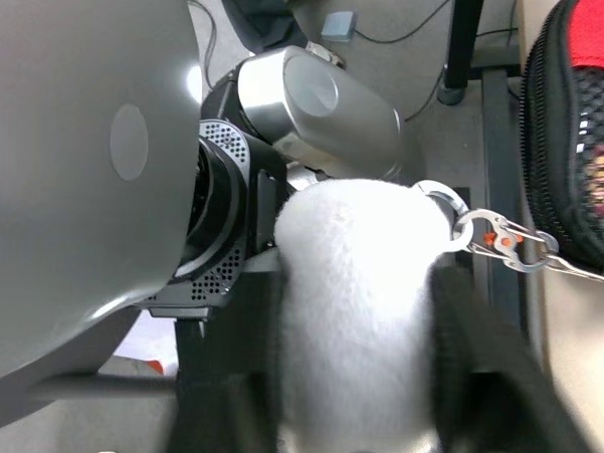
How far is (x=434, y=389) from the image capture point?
71 millimetres

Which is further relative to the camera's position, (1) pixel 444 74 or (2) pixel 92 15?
(1) pixel 444 74

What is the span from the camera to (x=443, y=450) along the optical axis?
6.8 cm

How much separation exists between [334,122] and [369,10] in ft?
3.13

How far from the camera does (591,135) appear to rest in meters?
0.15

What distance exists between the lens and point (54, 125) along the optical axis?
9.8 cm

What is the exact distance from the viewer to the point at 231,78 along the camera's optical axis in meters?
0.30

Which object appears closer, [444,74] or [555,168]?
[555,168]

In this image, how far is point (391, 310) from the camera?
73mm

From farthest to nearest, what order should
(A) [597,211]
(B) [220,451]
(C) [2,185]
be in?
(A) [597,211]
(C) [2,185]
(B) [220,451]

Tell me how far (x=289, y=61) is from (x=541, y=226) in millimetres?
209

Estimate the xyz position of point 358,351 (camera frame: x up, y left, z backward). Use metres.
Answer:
(-0.023, -0.010, -0.072)

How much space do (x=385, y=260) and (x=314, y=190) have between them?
0.94 inches

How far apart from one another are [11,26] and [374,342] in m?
0.10

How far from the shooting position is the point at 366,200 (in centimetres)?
8.5

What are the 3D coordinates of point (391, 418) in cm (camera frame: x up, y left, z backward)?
(-3.5, -1.6, -7.2)

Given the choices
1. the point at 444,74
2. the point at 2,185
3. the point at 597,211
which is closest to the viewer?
the point at 2,185

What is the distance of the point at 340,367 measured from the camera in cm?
7.2

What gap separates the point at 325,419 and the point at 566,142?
145mm

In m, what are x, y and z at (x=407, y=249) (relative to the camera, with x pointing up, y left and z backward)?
(-0.005, -0.021, -0.079)

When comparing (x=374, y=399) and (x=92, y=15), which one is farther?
(x=92, y=15)

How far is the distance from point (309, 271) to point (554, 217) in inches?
4.81

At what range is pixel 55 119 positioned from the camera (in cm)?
9.9
